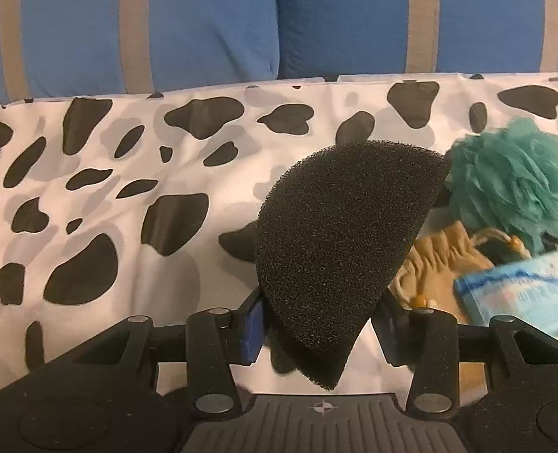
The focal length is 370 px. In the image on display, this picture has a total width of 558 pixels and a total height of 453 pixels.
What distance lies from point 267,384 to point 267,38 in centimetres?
42.7

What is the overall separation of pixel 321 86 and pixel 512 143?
282 mm

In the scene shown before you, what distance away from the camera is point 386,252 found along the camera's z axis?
0.128 meters

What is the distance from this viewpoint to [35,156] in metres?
0.438

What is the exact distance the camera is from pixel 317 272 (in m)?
0.127

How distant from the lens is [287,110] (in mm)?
446

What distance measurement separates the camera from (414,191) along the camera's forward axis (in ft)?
0.474

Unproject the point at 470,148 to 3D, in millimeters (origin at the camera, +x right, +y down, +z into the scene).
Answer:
(162, -67, 279)

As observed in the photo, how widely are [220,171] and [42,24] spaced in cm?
36.5

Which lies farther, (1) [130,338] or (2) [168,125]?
(2) [168,125]

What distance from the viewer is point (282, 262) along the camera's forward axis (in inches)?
5.16

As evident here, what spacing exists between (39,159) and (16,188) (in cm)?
5.4

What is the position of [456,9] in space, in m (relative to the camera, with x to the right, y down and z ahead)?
(0.232, -0.294, 0.393)

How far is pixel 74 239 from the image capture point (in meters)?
0.341

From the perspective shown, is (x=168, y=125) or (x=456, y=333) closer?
(x=456, y=333)

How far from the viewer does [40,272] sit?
31.3 centimetres

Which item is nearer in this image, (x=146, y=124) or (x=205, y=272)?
(x=205, y=272)

